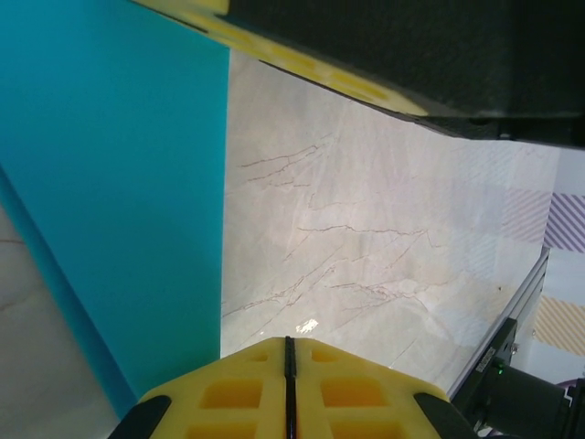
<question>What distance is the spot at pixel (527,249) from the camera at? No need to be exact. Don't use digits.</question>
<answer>Forty-three centimetres.</answer>
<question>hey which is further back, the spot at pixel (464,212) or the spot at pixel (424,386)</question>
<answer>The spot at pixel (464,212).</answer>
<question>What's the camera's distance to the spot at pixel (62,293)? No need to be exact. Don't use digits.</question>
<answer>Seven centimetres.</answer>
